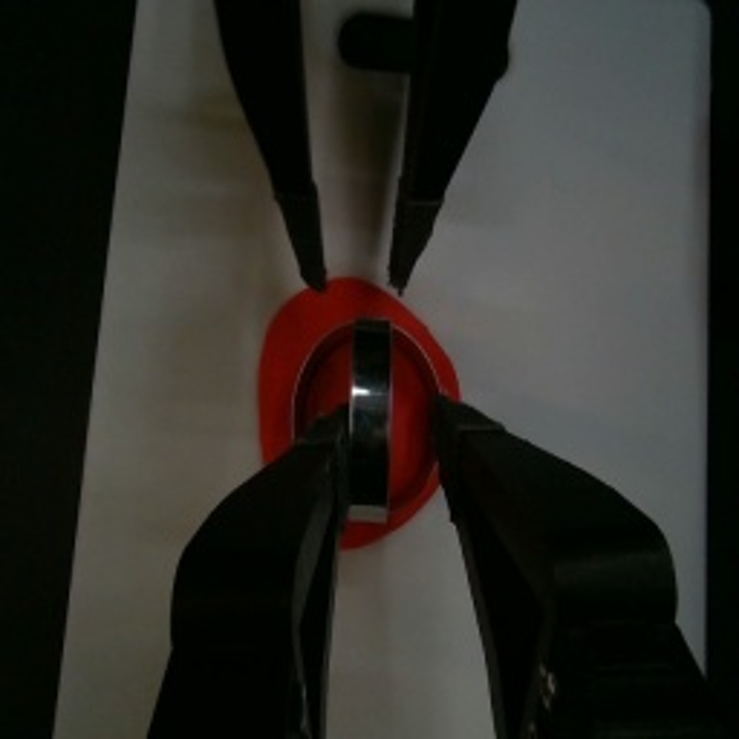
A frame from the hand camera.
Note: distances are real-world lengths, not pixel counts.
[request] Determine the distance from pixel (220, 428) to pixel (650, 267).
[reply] about 21.3 cm
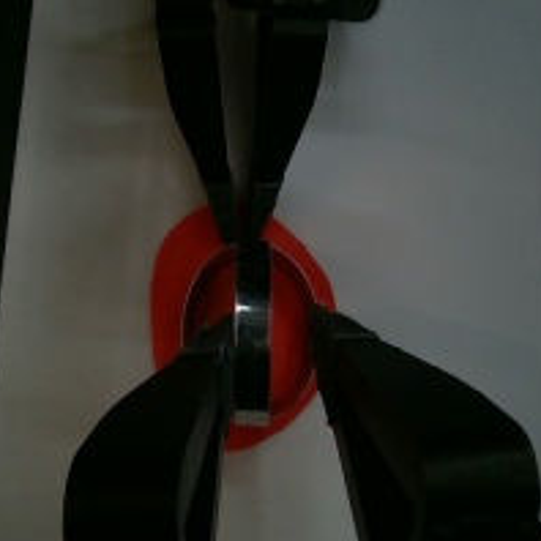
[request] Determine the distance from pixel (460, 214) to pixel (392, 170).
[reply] about 3.8 cm
